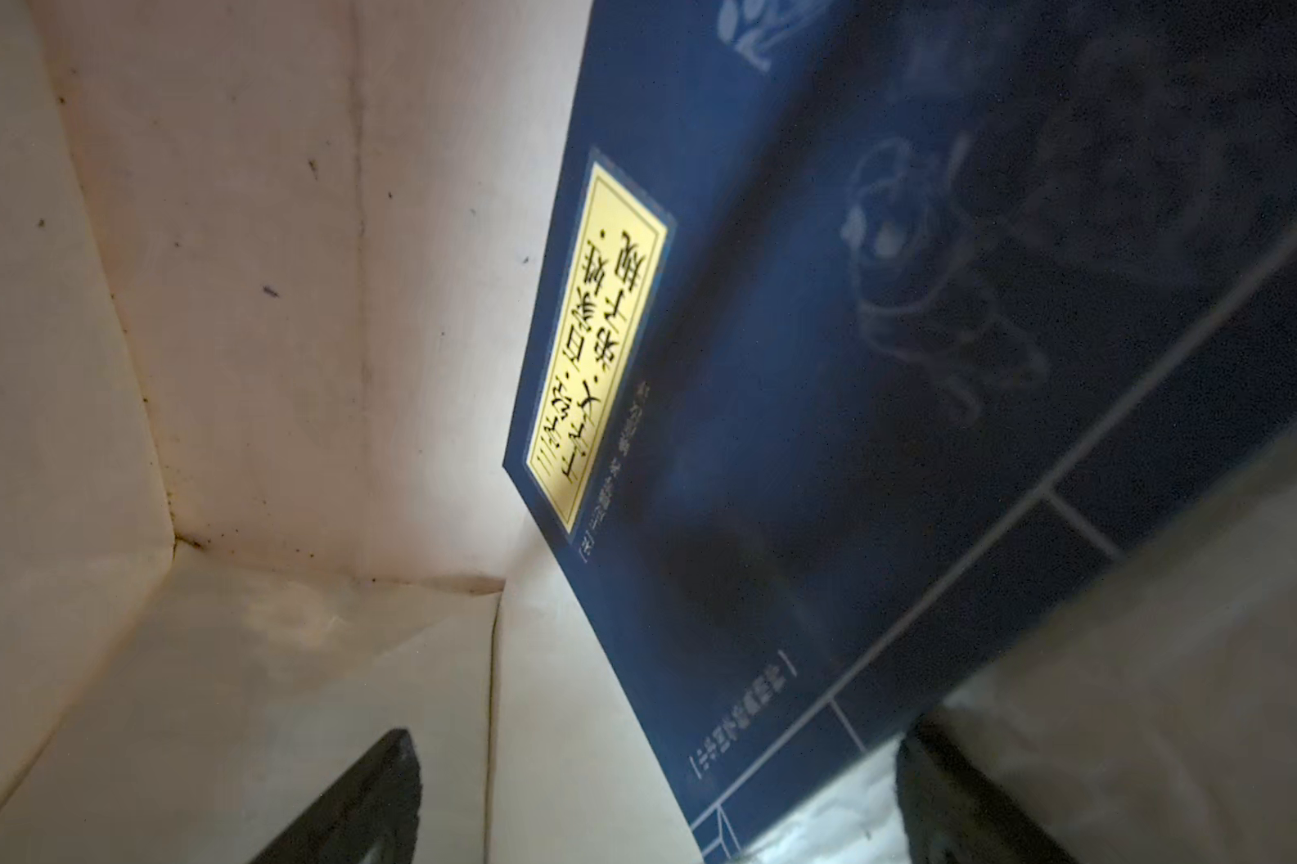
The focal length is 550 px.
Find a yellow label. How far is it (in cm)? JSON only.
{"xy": [619, 243], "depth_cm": 10.9}
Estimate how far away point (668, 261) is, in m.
0.100
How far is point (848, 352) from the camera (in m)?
0.077
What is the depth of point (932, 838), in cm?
8.5
